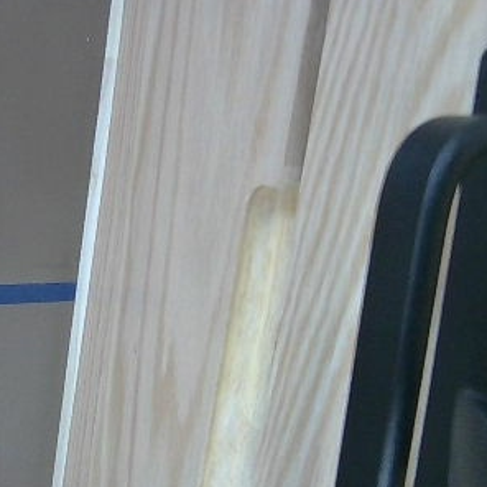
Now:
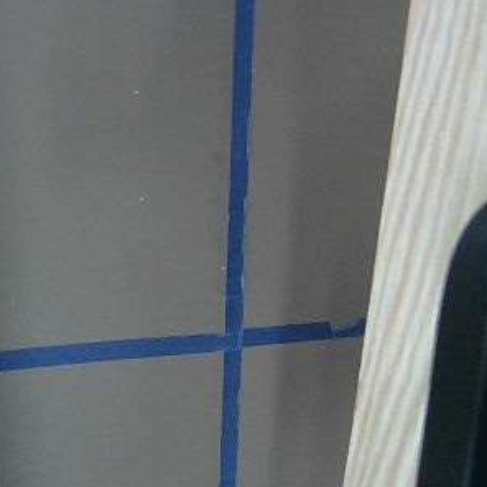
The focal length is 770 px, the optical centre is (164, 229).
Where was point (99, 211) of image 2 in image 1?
out of view
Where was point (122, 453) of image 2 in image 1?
out of view
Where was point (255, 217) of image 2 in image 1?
out of view
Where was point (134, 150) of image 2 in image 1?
out of view
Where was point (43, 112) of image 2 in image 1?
out of view
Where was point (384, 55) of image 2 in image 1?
out of view
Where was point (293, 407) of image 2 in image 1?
out of view
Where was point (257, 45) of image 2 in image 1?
out of view
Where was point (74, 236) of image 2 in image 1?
out of view
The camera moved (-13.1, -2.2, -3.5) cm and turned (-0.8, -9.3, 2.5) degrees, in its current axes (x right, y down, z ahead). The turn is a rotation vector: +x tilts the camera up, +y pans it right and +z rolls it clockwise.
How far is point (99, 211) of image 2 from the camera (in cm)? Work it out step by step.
Match in image 1: out of view, so can't triangulate
Depth by eye ~ 34.8 cm
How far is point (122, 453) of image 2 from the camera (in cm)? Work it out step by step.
Match in image 1: out of view, so can't triangulate
Depth by eye ~ 37.6 cm
